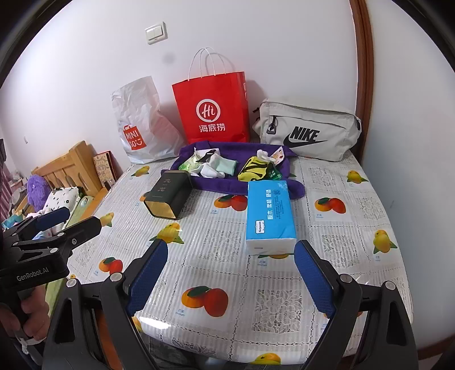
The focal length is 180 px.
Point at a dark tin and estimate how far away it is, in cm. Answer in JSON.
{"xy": [169, 198], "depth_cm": 38.0}
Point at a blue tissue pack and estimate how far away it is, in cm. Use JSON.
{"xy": [270, 213], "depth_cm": 31.1}
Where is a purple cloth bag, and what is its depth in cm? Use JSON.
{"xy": [218, 185], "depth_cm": 45.0}
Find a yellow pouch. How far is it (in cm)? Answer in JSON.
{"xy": [254, 169], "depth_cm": 46.6}
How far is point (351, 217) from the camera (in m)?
0.338
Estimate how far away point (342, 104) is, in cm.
54.7
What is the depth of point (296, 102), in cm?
48.7
